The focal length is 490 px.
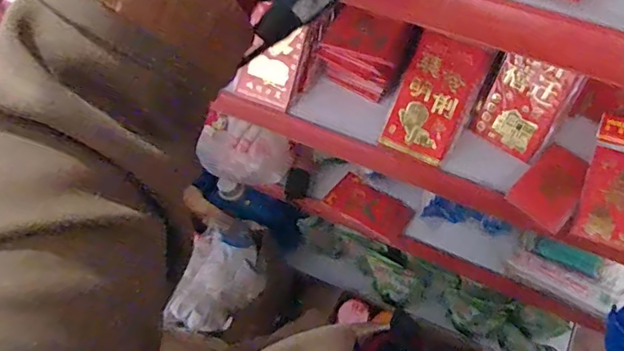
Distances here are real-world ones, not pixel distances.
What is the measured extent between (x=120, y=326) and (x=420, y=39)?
495mm

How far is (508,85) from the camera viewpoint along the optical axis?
0.582 meters

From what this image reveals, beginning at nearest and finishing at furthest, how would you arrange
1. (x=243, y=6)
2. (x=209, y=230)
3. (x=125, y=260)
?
(x=125, y=260) < (x=243, y=6) < (x=209, y=230)

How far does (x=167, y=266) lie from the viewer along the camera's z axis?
29.8cm

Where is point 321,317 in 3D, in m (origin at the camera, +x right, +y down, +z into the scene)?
(0.031, 0.339, 1.192)

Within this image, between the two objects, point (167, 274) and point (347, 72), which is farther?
point (347, 72)

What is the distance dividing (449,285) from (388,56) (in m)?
0.664

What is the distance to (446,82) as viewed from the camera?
0.601 metres

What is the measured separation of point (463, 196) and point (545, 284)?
20.5 centimetres

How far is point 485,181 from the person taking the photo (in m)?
0.594

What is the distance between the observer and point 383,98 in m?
0.659

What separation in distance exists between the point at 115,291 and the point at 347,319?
98.7 cm

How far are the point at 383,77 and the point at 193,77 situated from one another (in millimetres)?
395

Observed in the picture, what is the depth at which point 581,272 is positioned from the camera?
2.445 ft

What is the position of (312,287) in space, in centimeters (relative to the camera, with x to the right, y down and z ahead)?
(0.9, 27.1, 121.0)

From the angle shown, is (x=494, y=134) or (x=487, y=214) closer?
(x=494, y=134)

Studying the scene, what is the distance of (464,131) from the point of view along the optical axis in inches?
24.35

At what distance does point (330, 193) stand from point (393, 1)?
0.587 metres

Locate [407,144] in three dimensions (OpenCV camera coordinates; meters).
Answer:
(0.126, -0.040, 0.623)

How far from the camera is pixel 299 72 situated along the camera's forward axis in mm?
678

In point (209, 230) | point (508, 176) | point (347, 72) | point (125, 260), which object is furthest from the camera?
point (209, 230)

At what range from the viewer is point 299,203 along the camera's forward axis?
947mm

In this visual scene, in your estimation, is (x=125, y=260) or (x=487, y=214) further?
(x=487, y=214)
